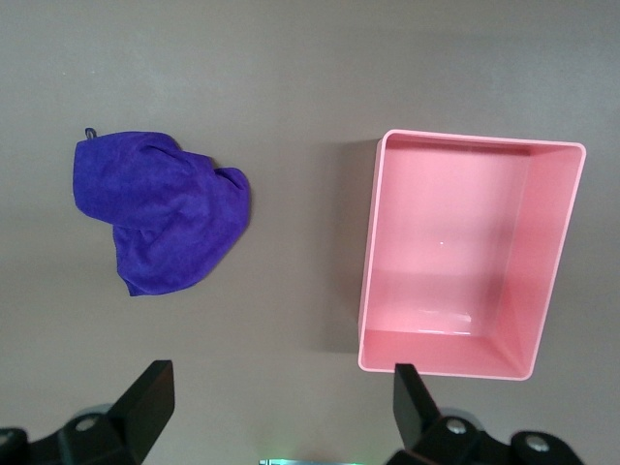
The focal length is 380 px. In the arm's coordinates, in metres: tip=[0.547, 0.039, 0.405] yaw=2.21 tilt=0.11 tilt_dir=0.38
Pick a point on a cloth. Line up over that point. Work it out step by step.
Cloth: at (177, 210)
Going straight down, the gripper lands at: (310, 213)
Gap right in the picture ~ -0.196 m
Gap up in the picture ~ 0.006 m
Picture right, in the arm's axes = (cos(yaw), sin(yaw)) = (cos(2.21), sin(2.21)) = (-0.597, 0.803)
Picture up, in the arm's axes = (-sin(yaw), cos(yaw)) = (-0.803, -0.597)
Move = gap right * picture right + gap up * picture up = -0.196 * (-0.597, 0.803) + 0.006 * (-0.803, -0.597) = (0.112, -0.161) m
New position = tip + move = (0.547, 0.039) + (0.112, -0.161) = (0.659, -0.122) m
Distance to move = sqrt(0.112**2 + (-0.161)**2) = 0.196 m
Lined up before the move (within 0.02 m)? 0.196 >= 0.02, so no
